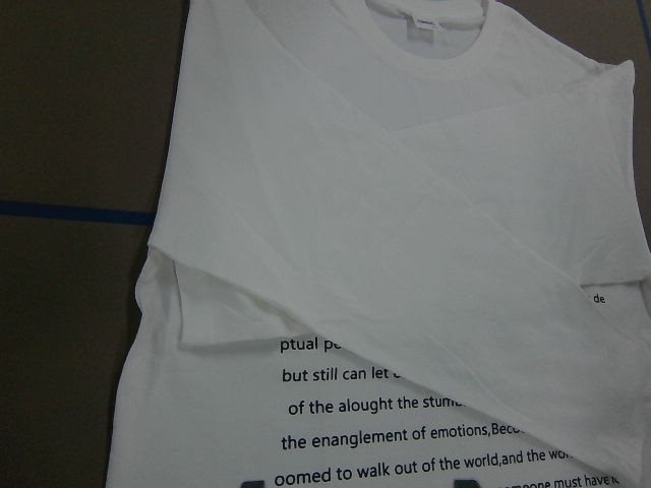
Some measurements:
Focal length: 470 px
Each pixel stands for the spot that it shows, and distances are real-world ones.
distance from point (107, 287) to point (191, 195) is roughly 88 millimeters
Comparing point (150, 179) and point (37, 452), the more distant object is point (150, 179).
A string stretched from point (150, 179) to point (452, 291) would measure 260 millimeters.
Between point (306, 47) and point (191, 195), the object deeper in the scene is point (306, 47).
In this image, the depth of point (107, 287) is roughly 322 millimeters.
The distance separating point (465, 79) and point (306, 47) is roughly 169 millimeters.
The depth of point (465, 79) is 484 millimeters.
In camera coordinates, point (452, 291) has a depth of 404 millimeters.
